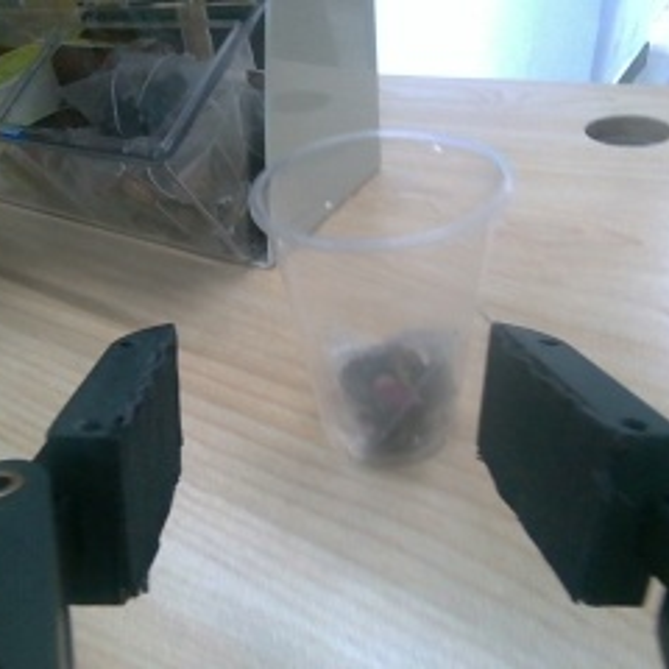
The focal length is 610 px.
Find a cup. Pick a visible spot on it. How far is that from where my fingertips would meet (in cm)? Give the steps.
Where the fingertips would meet: pixel (328, 369), depth ~ 11.2 cm
Cup: pixel (377, 202), depth ~ 20.6 cm
Forward = object depth - fingertip depth = 20.6 - 11.2 = 9.4 cm
Right of the fingertips ~ 2.4 cm
Down from the fingertips ~ -5.1 cm
Distance = sqrt(forward**2 + right**2 + down**2) = sqrt(9.4**2 + 2.4**2 + (-5.1)**2) = 11.0 cm
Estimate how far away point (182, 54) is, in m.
0.32
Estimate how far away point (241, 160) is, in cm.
28.3
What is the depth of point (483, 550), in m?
0.18
